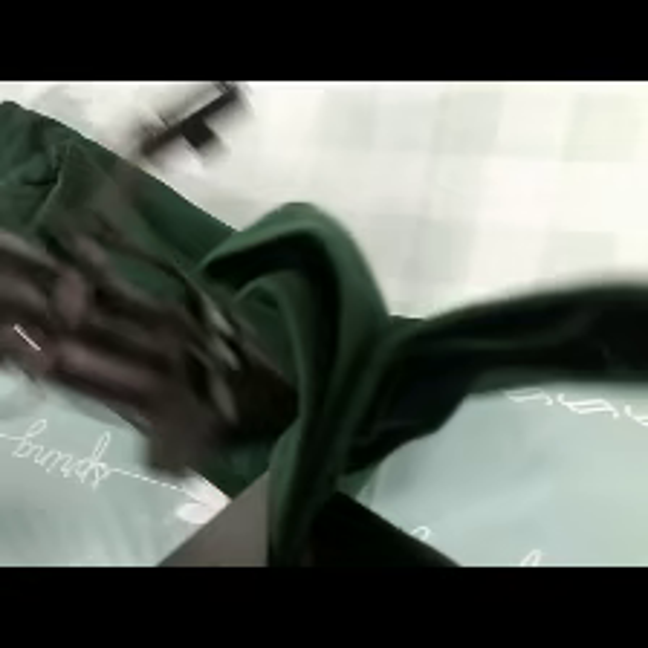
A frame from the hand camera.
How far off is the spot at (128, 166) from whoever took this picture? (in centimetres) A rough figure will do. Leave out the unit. 51
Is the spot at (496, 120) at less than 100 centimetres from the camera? yes
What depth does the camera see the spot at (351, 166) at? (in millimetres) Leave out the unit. 451
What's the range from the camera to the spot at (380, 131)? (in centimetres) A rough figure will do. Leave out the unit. 44
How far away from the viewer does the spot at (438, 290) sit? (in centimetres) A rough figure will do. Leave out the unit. 42
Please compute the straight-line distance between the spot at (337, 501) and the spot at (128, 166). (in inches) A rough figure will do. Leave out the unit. 16
